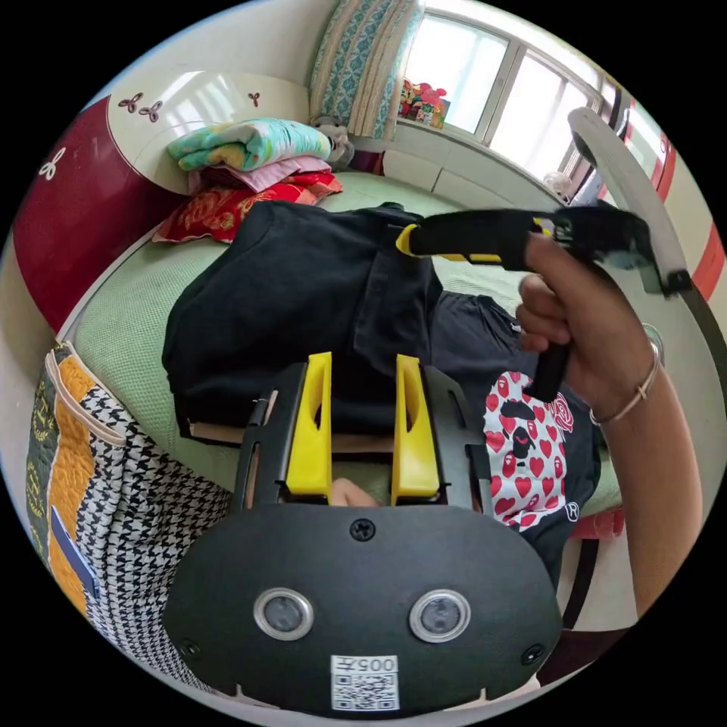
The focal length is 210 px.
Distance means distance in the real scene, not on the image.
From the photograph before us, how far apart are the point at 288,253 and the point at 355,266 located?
10.0cm

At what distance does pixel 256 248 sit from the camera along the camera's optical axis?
0.717 ft

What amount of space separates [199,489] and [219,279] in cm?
55.2

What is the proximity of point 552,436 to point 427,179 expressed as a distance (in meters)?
1.911

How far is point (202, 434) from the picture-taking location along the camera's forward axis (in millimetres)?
200

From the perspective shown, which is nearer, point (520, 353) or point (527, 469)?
point (527, 469)

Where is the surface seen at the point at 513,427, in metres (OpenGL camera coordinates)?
(0.317, -0.130, -0.390)

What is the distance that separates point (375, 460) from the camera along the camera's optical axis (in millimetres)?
313

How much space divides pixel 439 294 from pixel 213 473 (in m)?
0.556

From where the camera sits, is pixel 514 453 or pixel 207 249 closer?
pixel 514 453

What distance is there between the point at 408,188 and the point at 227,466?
1888 mm

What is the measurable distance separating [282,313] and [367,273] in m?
0.158

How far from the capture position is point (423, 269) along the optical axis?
1.111ft

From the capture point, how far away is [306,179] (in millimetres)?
625

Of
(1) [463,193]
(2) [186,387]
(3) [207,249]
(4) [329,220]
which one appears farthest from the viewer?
(1) [463,193]

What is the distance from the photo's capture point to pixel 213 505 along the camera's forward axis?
446 millimetres

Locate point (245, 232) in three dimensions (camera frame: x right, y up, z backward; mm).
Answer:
(-161, 178, -220)

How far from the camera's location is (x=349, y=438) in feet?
0.901

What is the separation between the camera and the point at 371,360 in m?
0.279

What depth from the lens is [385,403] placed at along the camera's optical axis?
0.278 meters

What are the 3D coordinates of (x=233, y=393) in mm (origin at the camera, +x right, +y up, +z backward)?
(-124, -24, -174)

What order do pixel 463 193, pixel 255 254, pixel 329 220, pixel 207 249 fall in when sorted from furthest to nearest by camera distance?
pixel 463 193
pixel 207 249
pixel 329 220
pixel 255 254
